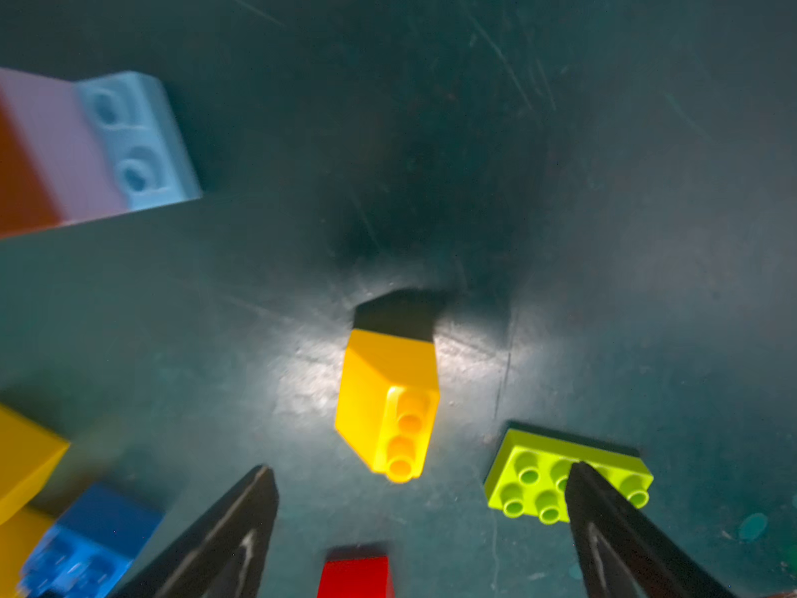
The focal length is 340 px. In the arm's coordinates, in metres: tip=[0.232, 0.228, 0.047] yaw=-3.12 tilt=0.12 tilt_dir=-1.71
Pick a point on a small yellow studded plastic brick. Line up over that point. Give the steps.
Small yellow studded plastic brick: at (389, 406)
Where the gripper would land: (412, 468)
Offset right in the picture ≈ -0.007 m
Offset up in the picture ≈ 0.019 m
Picture right, in the arm's axes = (cos(yaw), sin(yaw)) = (cos(-3.12), sin(-3.12)) = (-1.000, -0.022)
Picture up, in the arm's axes = (-sin(yaw), cos(yaw)) = (0.022, -1.000)
Move = offset right * picture right + offset up * picture up = -0.007 * (-1.000, -0.022) + 0.019 * (0.022, -1.000) = (0.007, -0.019) m
New position = tip + move = (0.232, 0.228) + (0.007, -0.019) = (0.239, 0.209) m
Length of the move = sqrt(0.007^2 + (-0.019)^2) = 0.02025 m
Lined up already (within 0.02 m)? 0.02025 >= 0.02, so no
